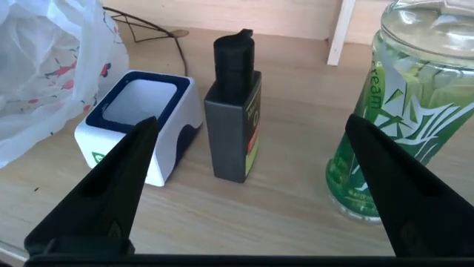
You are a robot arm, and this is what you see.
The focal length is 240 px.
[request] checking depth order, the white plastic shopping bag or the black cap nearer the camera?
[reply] the black cap
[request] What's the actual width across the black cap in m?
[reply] approx. 0.03 m
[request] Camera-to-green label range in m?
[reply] approx. 0.14 m
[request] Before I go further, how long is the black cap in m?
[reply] approx. 0.05 m
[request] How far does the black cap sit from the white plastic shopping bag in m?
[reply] approx. 0.46 m
